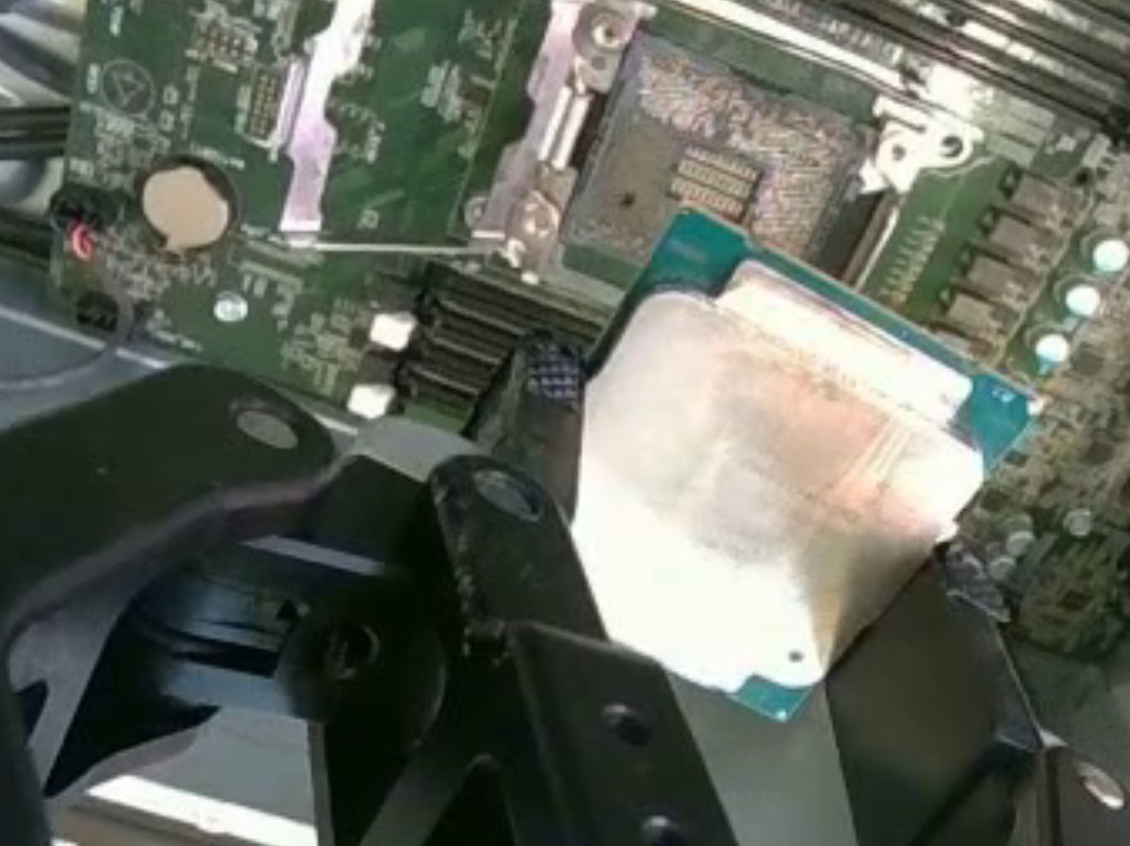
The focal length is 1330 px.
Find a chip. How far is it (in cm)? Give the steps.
Pixel: (770, 473)
Opposite edges: (590, 380), (913, 571)
Apparent size = sqrt((913 - 590)^2 + (571 - 380)^2) = 375 px
Actual size ≈ 4.2 cm
Depth = focal length * actual size / apparent size = 1330 * 4.2 / 375 = 14.9 cm
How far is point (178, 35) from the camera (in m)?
0.29
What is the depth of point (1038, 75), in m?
0.29
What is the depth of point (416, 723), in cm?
10.1
